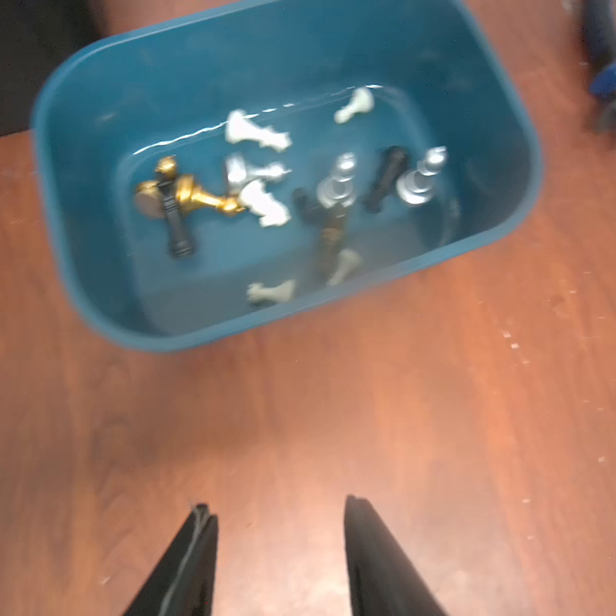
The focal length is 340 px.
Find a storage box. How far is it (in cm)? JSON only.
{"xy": [172, 64], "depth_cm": 20.3}
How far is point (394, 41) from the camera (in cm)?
22.8
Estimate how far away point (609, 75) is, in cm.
24.7
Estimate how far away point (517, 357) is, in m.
0.221
